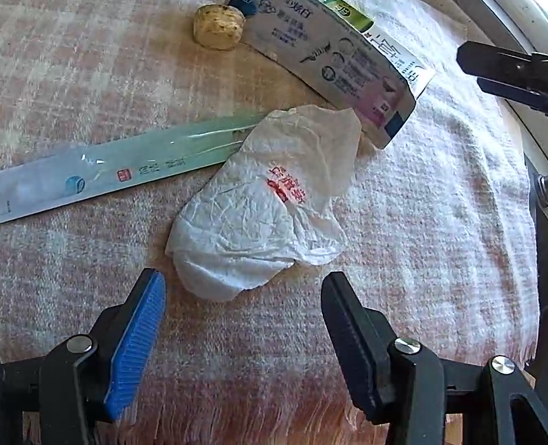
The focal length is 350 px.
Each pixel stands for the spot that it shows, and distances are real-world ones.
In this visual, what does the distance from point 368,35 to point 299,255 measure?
0.170m

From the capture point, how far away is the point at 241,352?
0.152 metres

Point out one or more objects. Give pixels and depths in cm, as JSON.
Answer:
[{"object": "long toothbrush package", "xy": [105, 173], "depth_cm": 15.3}, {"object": "toothpaste tube", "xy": [324, 60], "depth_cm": 20.6}, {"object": "crumpled white wrapper", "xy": [268, 201], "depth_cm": 17.1}, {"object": "checked cloth", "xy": [26, 21], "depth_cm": 15.3}]

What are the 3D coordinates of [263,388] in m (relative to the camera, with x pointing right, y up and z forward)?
(-0.004, -0.079, 0.152)

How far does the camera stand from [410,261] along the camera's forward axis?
209 mm

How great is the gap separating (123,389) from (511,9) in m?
0.714

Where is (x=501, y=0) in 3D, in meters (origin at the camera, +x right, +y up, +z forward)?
(0.420, 0.374, 0.419)

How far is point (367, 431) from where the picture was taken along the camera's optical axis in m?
0.171

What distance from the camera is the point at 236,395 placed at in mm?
148

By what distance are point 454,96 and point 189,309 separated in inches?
12.81

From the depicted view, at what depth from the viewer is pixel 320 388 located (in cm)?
16.2

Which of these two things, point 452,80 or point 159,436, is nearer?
point 159,436

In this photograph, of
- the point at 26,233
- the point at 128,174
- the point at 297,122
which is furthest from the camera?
the point at 297,122

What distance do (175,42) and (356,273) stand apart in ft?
0.599

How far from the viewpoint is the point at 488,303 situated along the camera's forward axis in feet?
0.764

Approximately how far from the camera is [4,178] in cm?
13.0

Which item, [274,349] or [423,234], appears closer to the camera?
[274,349]

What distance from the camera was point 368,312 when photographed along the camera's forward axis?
0.094 meters
